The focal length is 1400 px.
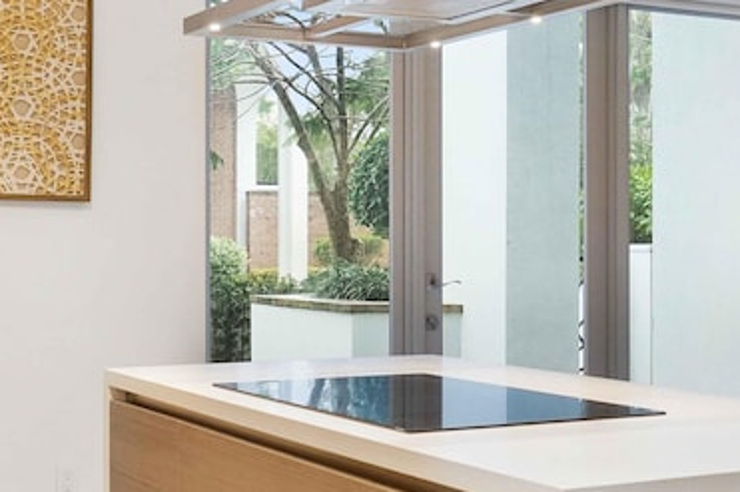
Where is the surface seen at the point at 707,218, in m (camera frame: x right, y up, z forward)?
(1.34, 0.11, 5.52)

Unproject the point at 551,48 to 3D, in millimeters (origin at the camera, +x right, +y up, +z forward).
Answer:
(670, 730, 5142)

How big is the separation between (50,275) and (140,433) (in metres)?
1.38

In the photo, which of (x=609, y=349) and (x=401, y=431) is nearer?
(x=401, y=431)

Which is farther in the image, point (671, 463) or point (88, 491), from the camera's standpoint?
point (88, 491)

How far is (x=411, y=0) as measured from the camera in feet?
9.73

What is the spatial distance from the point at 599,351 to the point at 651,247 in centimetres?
47

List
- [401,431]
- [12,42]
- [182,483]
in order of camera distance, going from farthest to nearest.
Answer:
1. [12,42]
2. [182,483]
3. [401,431]

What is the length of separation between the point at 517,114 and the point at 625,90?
0.46m

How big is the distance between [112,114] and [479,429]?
2.55m

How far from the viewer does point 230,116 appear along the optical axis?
473cm

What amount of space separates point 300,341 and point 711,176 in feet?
6.07

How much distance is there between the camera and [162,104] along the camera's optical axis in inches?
179

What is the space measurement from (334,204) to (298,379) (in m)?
1.77

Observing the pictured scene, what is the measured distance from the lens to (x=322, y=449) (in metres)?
2.34

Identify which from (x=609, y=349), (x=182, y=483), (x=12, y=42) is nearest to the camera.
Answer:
(x=182, y=483)

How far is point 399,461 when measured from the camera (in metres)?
2.07

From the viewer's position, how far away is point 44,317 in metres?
4.40

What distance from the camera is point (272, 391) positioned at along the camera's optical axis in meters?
2.86

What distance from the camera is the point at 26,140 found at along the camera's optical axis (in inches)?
172

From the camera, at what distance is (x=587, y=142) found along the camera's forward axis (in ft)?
17.0

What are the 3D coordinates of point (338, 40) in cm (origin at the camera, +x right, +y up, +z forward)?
(-8, 49, 333)

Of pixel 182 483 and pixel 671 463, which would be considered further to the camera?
pixel 182 483
